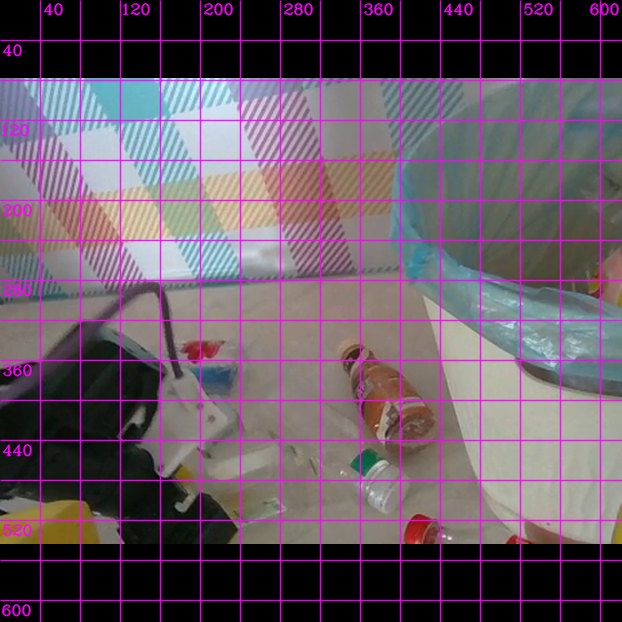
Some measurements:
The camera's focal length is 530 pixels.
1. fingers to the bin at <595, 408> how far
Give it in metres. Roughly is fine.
0.20
